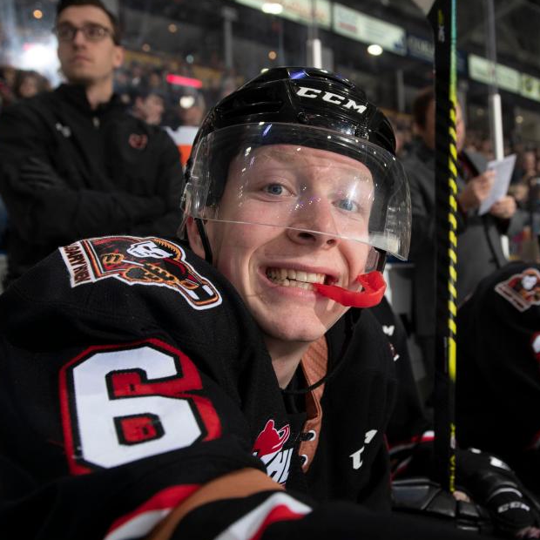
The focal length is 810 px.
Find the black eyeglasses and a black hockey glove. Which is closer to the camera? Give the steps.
Black eyeglasses: at (86, 30), depth ≈ 172.4 cm
Black hockey glove: at (503, 498), depth ≈ 126.1 cm
Comparison: 126.1 < 172.4
Answer: black hockey glove
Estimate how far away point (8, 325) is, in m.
0.85
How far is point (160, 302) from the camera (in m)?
0.87
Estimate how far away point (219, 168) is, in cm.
107.0
